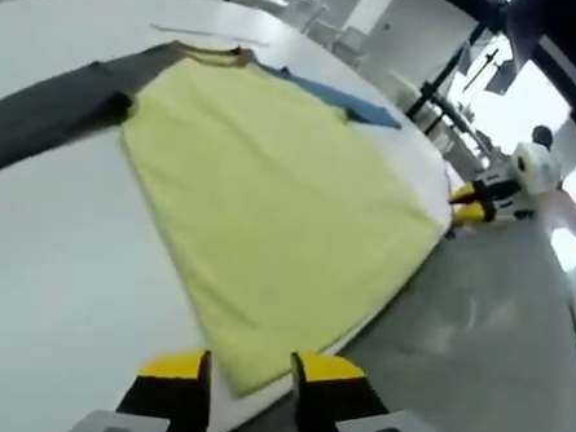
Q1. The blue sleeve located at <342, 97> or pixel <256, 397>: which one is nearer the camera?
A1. Pixel <256, 397>

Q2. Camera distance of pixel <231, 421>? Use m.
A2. 0.115 meters

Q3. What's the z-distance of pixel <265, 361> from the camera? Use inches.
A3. 5.8 inches

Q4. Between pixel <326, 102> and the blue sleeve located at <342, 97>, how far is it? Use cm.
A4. 10.8 centimeters

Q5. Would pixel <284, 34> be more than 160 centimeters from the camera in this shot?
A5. No

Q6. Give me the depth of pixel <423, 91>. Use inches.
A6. 36.4 inches

